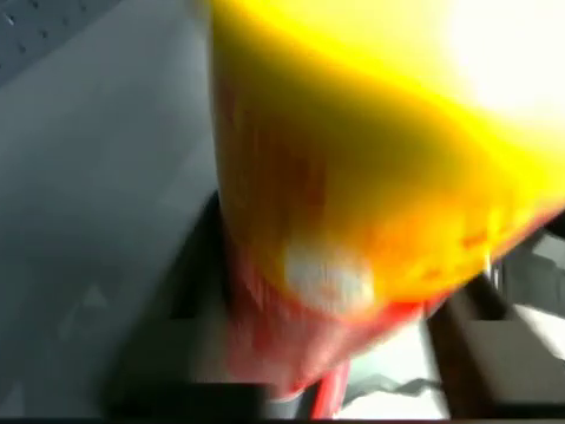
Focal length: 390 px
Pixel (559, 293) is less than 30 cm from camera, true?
no
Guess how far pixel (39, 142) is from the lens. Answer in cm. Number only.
27.0
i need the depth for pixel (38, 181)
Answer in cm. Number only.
25.1
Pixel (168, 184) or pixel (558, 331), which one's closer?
pixel (168, 184)
